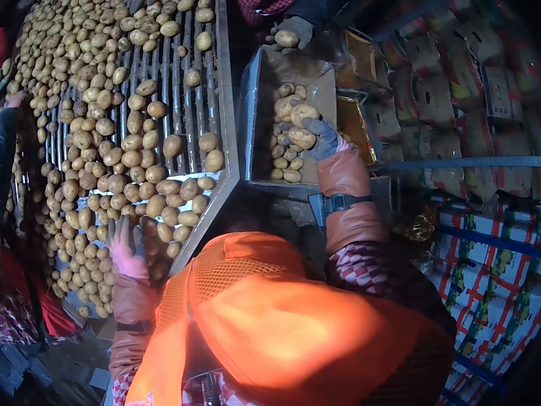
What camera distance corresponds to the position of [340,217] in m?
0.374

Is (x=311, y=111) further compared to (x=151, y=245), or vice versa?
(x=151, y=245)

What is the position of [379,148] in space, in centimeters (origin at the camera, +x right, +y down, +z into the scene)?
(80.7, -39.0, 134.2)

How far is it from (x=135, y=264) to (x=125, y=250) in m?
0.037

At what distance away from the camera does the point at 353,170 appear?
1.213 feet

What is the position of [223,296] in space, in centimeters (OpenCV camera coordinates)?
(-5.5, 11.2, 22.7)

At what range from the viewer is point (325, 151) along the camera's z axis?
1.281ft

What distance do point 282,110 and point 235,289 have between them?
1.147ft

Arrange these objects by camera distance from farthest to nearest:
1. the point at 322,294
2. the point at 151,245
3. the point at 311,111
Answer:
1. the point at 151,245
2. the point at 311,111
3. the point at 322,294

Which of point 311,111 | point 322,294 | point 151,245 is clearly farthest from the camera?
point 151,245

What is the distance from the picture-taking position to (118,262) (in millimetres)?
347

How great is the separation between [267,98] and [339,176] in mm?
416

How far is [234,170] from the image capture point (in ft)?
1.554

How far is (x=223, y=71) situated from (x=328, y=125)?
288mm

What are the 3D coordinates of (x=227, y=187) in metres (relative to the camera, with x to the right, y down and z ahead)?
(-0.099, -0.035, 0.478)

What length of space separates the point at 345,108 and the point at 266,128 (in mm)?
599

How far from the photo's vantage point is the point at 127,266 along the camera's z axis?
0.347 metres

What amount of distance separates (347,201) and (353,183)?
1.40 inches

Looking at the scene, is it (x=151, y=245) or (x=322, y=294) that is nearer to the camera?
(x=322, y=294)

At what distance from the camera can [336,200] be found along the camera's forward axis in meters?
0.392

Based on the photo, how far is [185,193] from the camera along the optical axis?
0.461 metres

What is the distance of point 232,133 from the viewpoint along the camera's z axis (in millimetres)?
460
